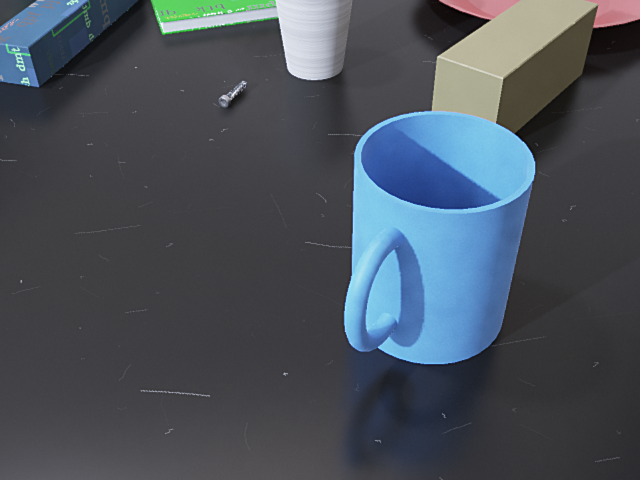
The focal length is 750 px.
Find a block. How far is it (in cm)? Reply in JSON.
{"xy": [515, 62], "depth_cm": 51.5}
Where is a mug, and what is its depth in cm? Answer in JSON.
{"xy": [435, 249], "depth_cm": 34.2}
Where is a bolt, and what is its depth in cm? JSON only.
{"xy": [232, 94], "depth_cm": 59.6}
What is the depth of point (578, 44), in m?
0.589
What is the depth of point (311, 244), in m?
0.467
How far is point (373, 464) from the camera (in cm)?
34.9
